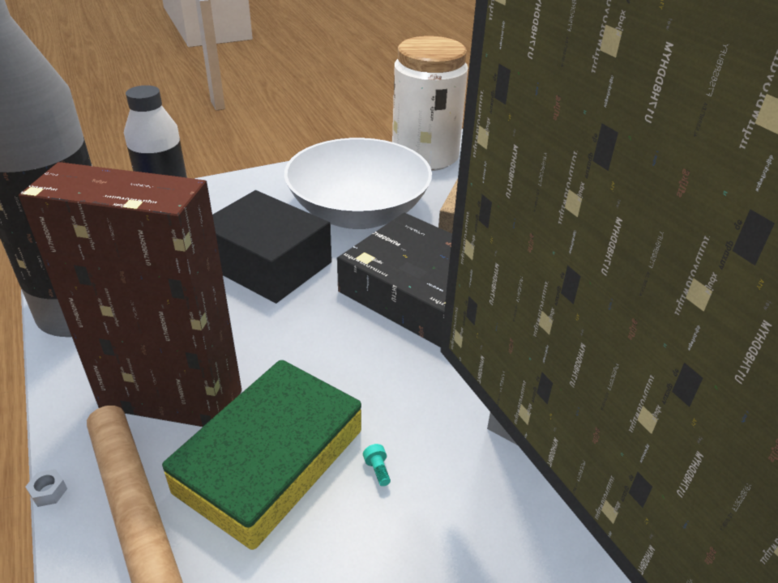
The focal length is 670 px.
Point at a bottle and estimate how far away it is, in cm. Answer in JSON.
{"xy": [152, 134], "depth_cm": 62.2}
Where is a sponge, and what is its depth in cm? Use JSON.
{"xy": [263, 452], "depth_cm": 41.9}
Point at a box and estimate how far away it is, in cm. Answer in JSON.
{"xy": [138, 287], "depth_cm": 39.6}
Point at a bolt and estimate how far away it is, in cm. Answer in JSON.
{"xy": [376, 461], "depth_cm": 43.9}
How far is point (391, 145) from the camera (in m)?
0.717
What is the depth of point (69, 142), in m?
0.461
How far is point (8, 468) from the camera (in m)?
1.169
